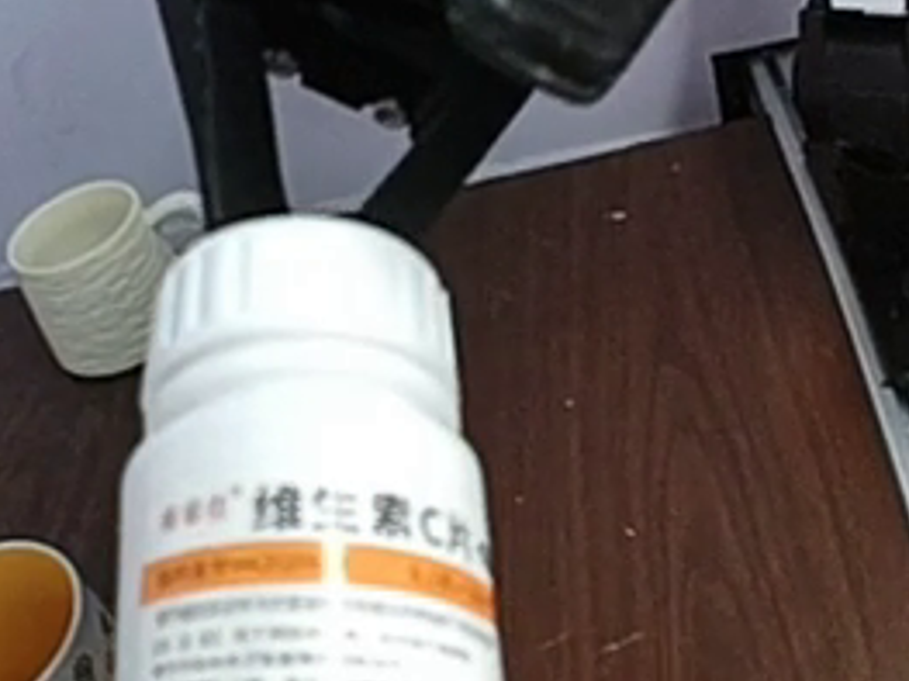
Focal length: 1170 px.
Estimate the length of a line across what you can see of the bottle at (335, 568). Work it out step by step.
Actual span ≈ 3.0 cm
Opposite edges: (122, 568), (489, 568)
Span in the image = 489 − 122 = 367 px
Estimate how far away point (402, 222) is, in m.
0.166
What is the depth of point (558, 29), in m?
0.100
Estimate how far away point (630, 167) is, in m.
0.695
